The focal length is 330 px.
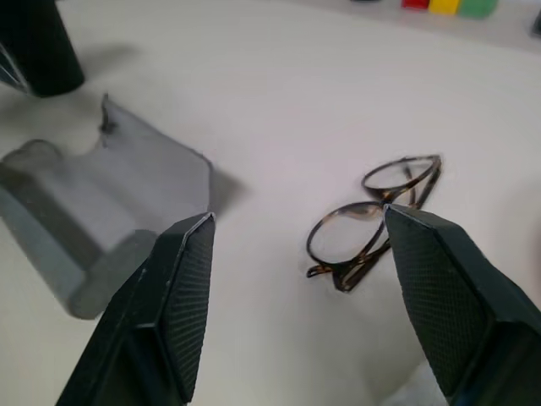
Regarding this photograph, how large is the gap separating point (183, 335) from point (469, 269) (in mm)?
59

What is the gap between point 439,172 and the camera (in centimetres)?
25.7

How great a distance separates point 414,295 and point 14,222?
231 millimetres

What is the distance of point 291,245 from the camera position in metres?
0.218

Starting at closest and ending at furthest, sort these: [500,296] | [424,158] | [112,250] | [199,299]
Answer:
[500,296] < [199,299] < [112,250] < [424,158]

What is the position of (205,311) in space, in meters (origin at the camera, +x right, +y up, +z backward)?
(-0.016, -0.028, -0.086)

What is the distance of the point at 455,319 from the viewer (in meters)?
0.066

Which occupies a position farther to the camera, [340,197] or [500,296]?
[340,197]

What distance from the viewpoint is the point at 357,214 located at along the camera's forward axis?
0.769 ft

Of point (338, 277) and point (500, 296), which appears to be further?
point (338, 277)

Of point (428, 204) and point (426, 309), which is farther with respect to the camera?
point (428, 204)

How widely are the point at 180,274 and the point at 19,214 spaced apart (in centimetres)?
20.3

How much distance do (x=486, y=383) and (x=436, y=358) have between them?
1.3cm

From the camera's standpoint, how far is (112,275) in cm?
18.1

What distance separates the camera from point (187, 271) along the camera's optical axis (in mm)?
73

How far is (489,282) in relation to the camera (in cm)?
6.3

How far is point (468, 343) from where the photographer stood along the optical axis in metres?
0.063

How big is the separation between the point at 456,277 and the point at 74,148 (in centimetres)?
32.7

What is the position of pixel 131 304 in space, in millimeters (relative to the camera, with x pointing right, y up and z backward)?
(-26, -19, -62)

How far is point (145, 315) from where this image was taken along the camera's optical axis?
0.060 metres

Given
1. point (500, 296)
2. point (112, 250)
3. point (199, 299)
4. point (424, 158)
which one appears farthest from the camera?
point (424, 158)

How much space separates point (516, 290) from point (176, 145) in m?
0.213

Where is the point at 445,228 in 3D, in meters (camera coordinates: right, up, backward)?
(0.040, -0.006, -0.076)
